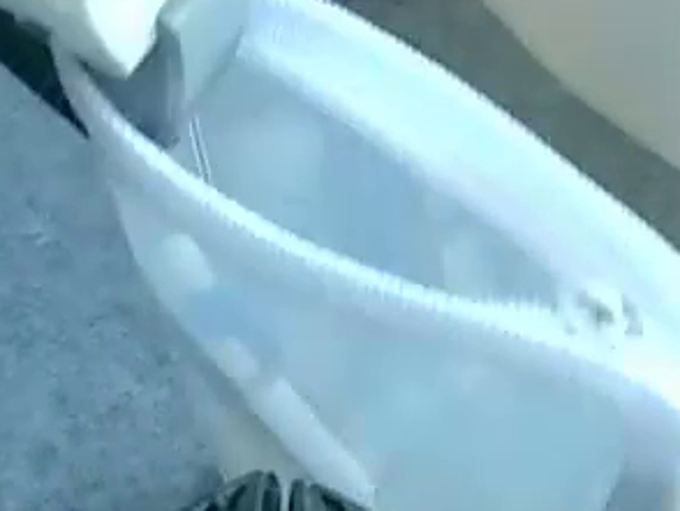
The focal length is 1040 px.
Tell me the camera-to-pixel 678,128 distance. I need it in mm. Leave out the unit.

589

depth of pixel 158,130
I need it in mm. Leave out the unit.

158

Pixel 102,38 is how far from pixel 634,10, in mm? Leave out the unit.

529

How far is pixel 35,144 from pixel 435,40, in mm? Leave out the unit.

285

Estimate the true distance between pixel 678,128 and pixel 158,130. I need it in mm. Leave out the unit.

486

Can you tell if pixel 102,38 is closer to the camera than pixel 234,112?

Yes.

